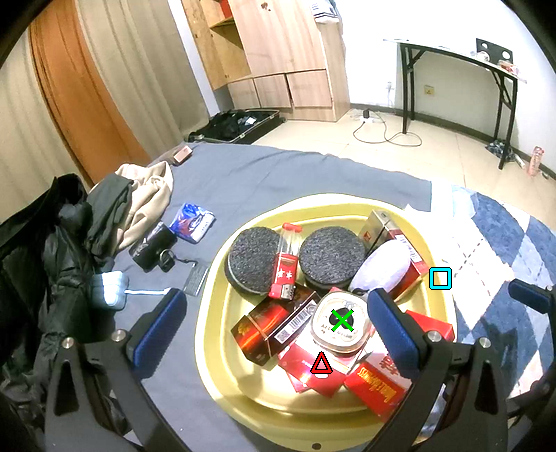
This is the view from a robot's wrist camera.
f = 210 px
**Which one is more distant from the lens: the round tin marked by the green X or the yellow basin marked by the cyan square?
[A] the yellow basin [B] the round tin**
A

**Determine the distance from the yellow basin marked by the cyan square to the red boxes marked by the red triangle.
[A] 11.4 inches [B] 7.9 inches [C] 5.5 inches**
C

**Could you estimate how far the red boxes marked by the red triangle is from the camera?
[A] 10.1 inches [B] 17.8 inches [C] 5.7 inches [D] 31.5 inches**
C

